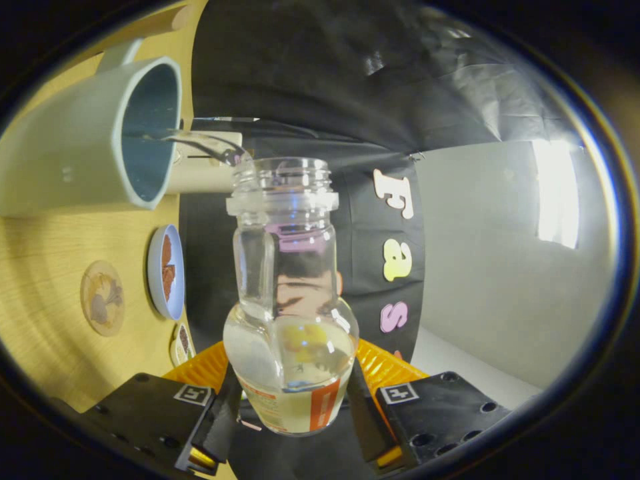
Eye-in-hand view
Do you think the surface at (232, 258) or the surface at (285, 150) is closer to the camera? The surface at (232, 258)
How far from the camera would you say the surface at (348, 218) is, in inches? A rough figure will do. 43 in
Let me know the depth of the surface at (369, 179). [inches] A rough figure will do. 49 in
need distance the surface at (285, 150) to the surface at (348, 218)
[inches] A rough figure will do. 19 in
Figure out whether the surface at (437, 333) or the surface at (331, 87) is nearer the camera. The surface at (331, 87)
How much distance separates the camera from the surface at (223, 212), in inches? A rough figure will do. 31 in
